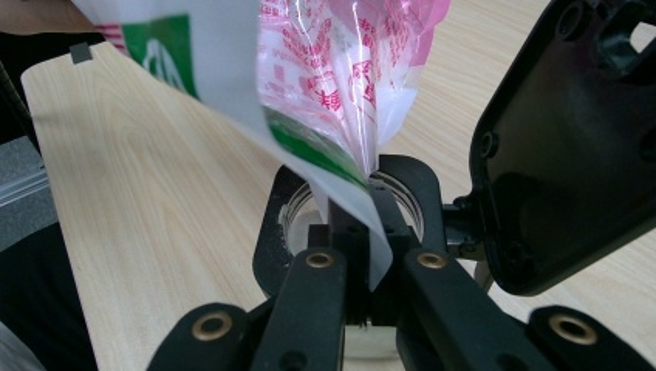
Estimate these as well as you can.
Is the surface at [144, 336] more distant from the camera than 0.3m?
no

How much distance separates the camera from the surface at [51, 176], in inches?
About 10.9in from the camera.

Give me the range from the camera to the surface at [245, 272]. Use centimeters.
Somewhere near 21.5cm.

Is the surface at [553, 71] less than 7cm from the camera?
no

